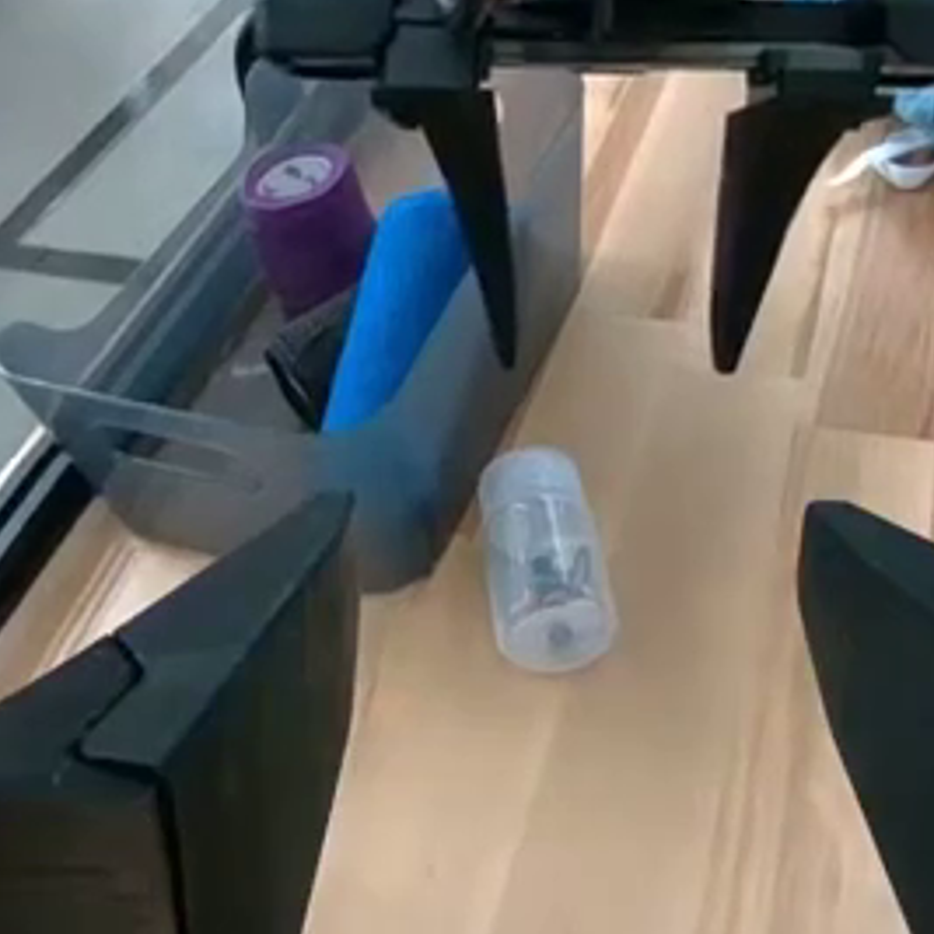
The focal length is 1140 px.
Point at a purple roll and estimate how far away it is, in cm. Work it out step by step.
Location: (309, 218)
Opposite edges: (256, 243), (364, 202)
Apparent size = sqrt((364 - 256)^2 + (243 - 202)^2) = 116 px
Actual size: about 4.4 cm
Distance from the camera = focal length * actual size / apparent size = 1140 * 4.4 / 116 = 43.2 cm
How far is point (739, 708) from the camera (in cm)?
30.7
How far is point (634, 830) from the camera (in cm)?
28.7
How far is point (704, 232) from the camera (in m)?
0.458
